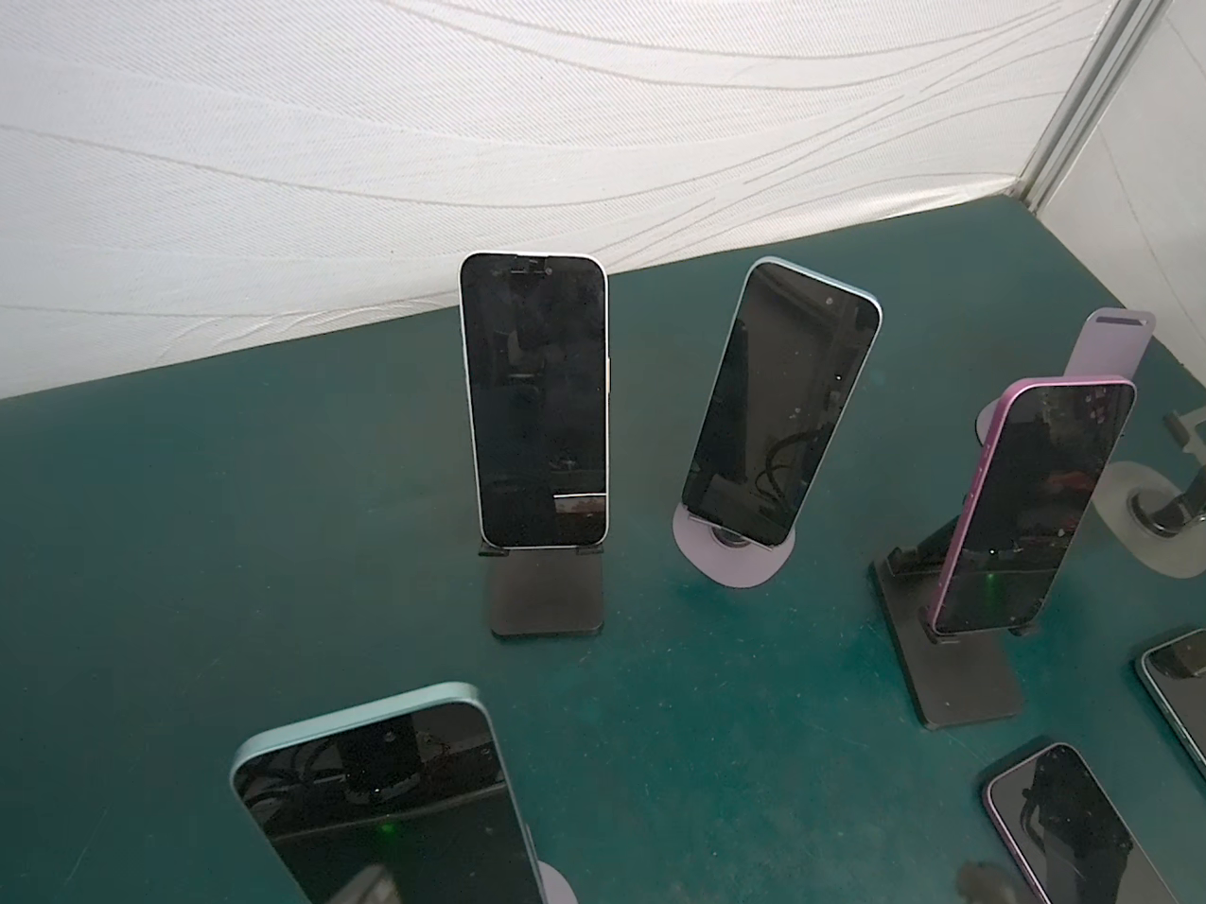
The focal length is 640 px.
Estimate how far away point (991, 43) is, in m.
0.564
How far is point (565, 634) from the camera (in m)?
0.401
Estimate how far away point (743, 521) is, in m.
0.387
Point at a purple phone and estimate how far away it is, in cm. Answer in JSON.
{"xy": [1031, 503], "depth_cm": 33.4}
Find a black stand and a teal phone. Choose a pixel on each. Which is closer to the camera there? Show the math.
Black stand: at (549, 598), depth ≈ 40.7 cm
Teal phone: at (388, 834), depth ≈ 20.5 cm
Comparison: 20.5 < 40.7
Closer: teal phone
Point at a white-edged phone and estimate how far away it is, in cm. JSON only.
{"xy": [539, 404], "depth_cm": 33.2}
